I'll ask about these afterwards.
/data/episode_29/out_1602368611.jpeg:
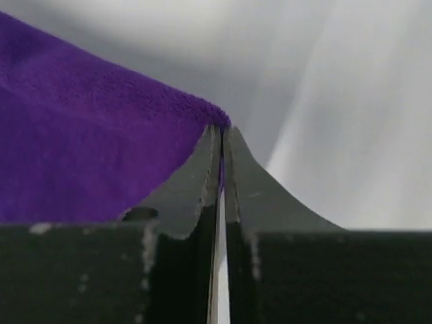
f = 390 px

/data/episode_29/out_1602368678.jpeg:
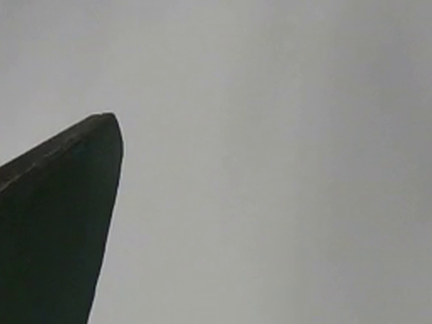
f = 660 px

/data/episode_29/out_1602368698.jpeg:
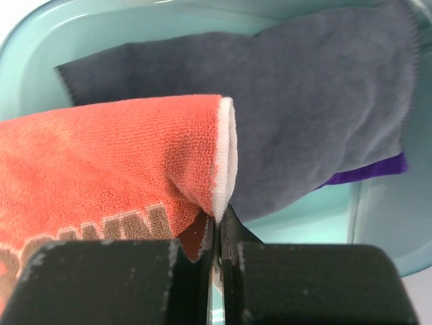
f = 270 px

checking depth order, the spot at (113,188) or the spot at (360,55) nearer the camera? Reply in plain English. Looks like the spot at (113,188).
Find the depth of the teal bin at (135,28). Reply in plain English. Roughly 21.1 centimeters.
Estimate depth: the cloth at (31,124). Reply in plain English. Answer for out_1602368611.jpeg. Somewhere near 25.3 centimeters.
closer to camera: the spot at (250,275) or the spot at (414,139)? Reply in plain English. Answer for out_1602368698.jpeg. Pretty sure it's the spot at (250,275).
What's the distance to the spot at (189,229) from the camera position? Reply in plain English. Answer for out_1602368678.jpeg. Approximately 48.8 centimeters.
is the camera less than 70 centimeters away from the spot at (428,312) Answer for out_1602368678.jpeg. yes
